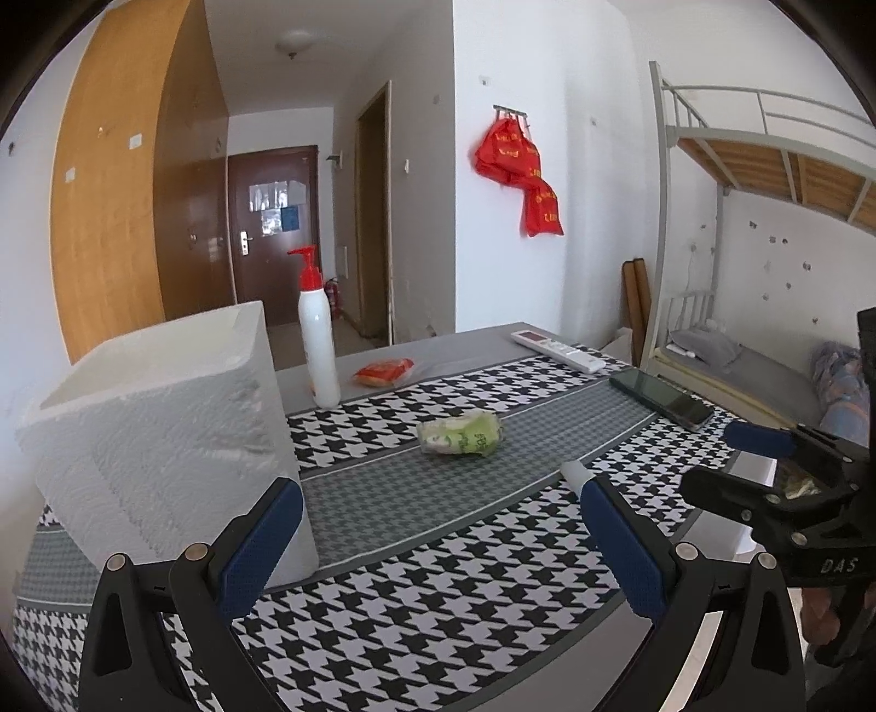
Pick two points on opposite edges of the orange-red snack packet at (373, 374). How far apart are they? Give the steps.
True span ≈ 7.9 cm
Opposite edges: (354, 377), (409, 371)
Apparent span = √((409 − 354)² + (377 − 371)²) = 55 px
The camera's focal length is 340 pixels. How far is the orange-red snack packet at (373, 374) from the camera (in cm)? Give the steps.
Depth = focal length × true span / apparent span = 340 × 7.9 / 55 = 48.8 cm
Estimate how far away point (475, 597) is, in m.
0.19
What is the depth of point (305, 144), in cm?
285.3
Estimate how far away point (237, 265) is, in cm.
305.5
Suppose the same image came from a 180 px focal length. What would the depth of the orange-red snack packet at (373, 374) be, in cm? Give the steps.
Depth = focal length × true span / apparent span = 180 × 7.9 / 55 = 25.9 cm
